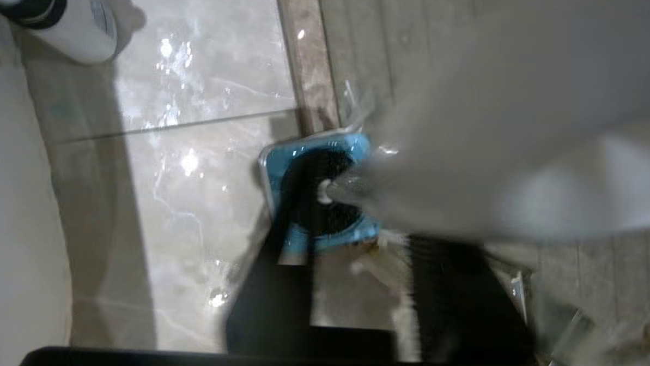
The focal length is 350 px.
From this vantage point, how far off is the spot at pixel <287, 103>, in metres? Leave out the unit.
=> 0.471
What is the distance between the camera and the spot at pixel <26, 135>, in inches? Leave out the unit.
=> 14.6
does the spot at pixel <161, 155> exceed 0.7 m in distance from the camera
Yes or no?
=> no
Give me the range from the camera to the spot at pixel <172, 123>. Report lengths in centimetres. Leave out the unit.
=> 43.6
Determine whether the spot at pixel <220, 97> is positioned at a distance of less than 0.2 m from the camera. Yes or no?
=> no
